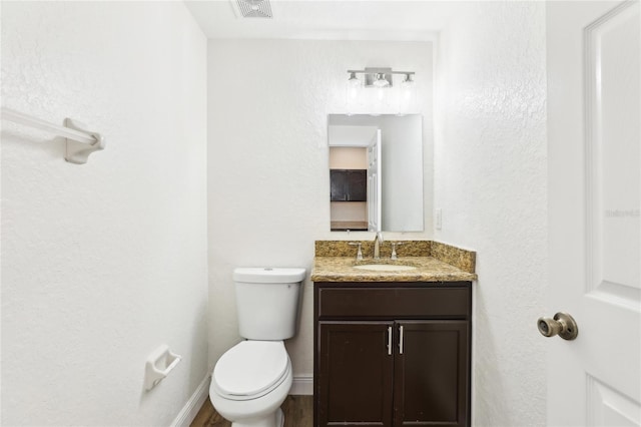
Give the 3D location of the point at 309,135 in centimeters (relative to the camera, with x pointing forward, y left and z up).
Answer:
(214, 7, 51)

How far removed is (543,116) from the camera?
3.48ft

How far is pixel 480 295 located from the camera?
1509mm

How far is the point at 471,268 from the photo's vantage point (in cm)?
156

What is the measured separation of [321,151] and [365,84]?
527mm

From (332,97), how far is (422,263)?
121cm

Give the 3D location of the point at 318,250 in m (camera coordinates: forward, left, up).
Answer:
(2.14, 0.01, -0.24)

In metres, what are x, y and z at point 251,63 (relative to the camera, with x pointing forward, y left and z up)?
(2.14, 0.45, 0.99)

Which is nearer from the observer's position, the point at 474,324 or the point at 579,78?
the point at 579,78

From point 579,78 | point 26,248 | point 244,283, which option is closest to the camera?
point 579,78

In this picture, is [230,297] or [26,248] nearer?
[26,248]

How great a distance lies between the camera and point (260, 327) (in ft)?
6.37

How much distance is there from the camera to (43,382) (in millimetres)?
851

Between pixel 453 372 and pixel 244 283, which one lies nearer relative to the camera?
pixel 453 372

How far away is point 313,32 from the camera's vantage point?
2051mm

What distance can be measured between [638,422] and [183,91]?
2.05 m

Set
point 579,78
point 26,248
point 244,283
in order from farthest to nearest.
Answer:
point 244,283
point 26,248
point 579,78

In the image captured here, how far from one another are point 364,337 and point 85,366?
1.11 m

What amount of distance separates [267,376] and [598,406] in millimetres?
1246

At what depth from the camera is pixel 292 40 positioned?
2.14m

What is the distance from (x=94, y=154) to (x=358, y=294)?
1.21 metres

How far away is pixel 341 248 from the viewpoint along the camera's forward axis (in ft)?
7.05

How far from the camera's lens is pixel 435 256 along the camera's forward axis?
2072mm
